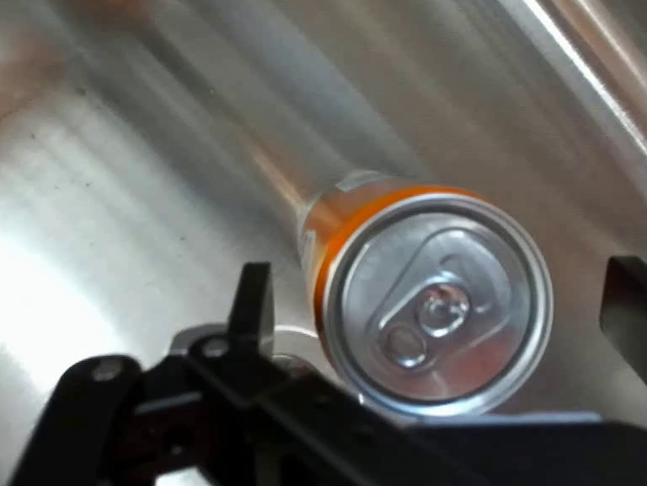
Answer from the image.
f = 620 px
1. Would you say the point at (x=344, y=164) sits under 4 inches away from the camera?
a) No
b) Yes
a) No
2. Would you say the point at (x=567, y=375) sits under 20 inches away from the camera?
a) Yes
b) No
a) Yes
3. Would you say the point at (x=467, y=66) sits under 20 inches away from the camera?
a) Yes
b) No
a) Yes
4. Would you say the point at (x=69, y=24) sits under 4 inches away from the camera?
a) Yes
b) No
b) No
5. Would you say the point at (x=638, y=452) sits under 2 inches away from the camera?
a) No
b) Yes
a) No
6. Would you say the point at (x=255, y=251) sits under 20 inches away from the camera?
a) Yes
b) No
a) Yes
